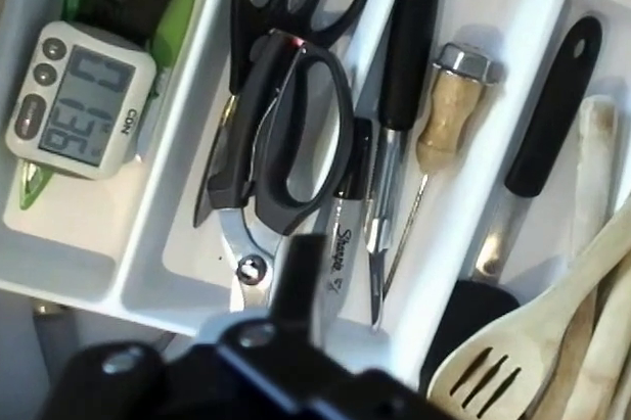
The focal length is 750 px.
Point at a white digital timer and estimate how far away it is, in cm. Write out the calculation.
Location: (86, 87)
Edges: (61, 172), (104, 32)
Span in the image = sqrt((104 - 61)**2 + (172 - 32)**2) = 146 px
Actual span ~ 8.3 cm
Distance from the camera = focal length * actual span / span in the image = 750 * 8.3 / 146 = 42.6 cm
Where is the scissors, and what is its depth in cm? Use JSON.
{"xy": [281, 15], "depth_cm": 43.7}
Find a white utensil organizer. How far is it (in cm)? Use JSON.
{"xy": [104, 252], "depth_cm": 46.9}
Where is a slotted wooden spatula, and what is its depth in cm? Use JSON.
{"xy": [490, 378], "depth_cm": 47.5}
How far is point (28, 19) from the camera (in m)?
0.40
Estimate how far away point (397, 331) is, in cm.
50.3
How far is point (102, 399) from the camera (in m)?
0.10
